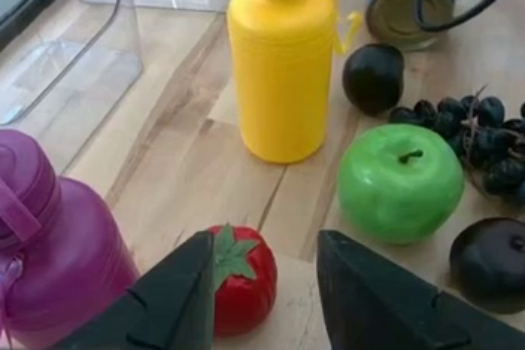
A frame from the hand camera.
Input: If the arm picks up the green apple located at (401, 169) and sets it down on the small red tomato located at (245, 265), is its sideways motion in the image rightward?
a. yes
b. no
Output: b. no
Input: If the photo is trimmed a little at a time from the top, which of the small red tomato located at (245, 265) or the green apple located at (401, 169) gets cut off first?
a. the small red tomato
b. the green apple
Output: b. the green apple
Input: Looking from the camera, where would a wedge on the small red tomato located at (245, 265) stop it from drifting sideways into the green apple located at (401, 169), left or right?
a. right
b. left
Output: a. right
